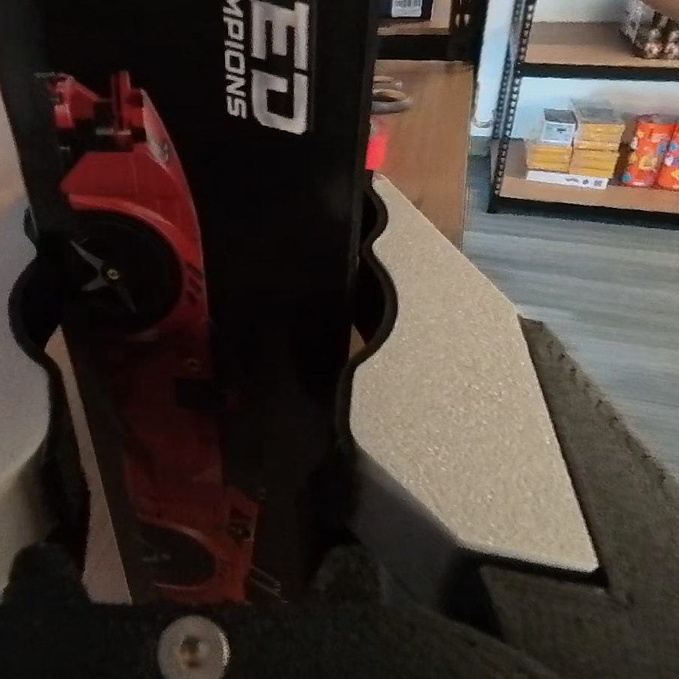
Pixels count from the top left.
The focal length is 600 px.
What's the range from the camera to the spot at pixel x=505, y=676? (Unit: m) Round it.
0.06 m

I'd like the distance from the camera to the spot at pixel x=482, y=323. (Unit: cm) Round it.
10 cm

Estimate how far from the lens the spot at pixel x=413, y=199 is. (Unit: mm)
444 mm

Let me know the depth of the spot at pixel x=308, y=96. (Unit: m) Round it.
0.08 m

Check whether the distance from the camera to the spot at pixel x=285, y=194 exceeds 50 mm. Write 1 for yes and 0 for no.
1

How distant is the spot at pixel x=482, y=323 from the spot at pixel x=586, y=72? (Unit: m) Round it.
2.59 m

